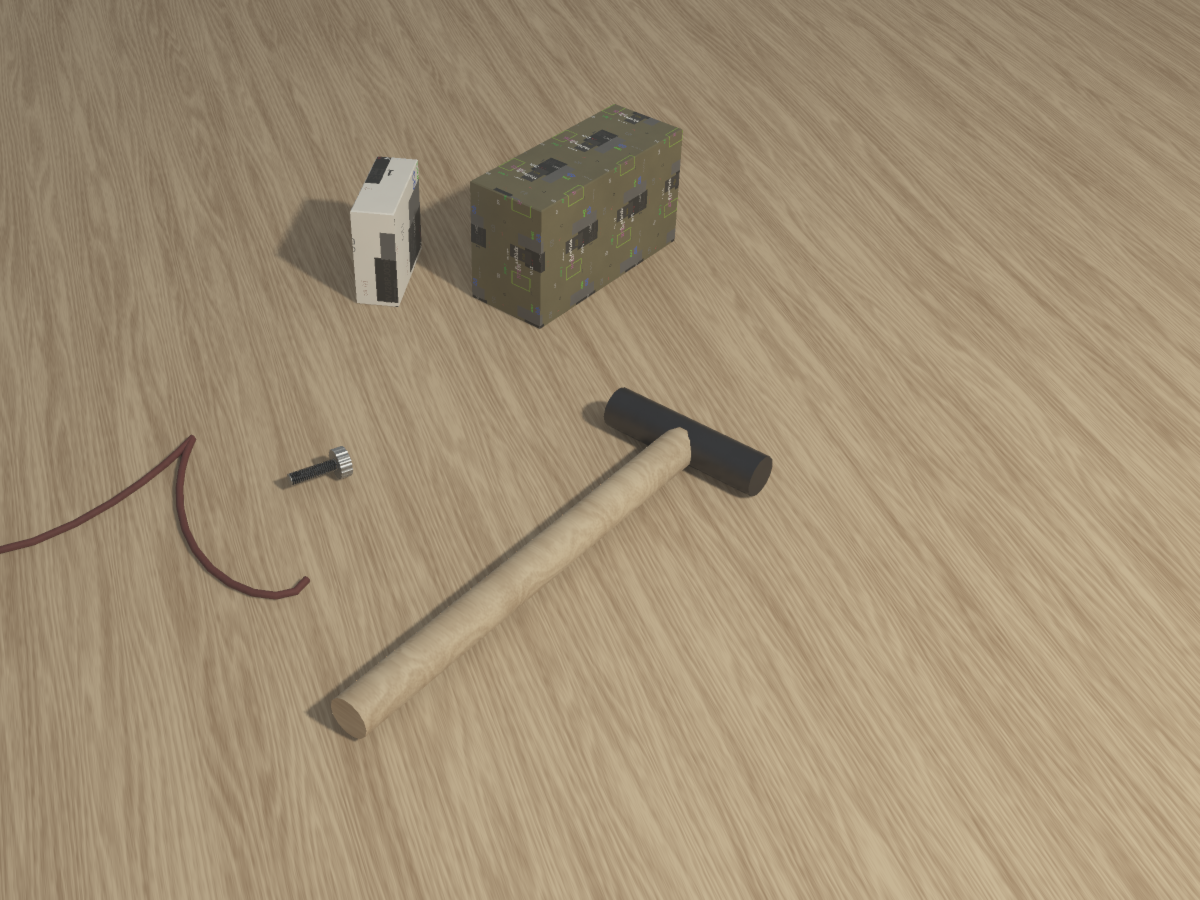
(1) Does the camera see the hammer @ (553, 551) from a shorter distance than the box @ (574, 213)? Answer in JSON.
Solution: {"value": true}
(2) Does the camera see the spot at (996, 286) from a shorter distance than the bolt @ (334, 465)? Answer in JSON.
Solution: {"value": false}
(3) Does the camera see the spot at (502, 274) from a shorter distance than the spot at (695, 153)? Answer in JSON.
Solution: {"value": true}
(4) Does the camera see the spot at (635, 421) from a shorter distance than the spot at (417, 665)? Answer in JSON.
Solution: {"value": false}
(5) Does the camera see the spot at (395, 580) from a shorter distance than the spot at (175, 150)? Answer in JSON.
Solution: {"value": true}
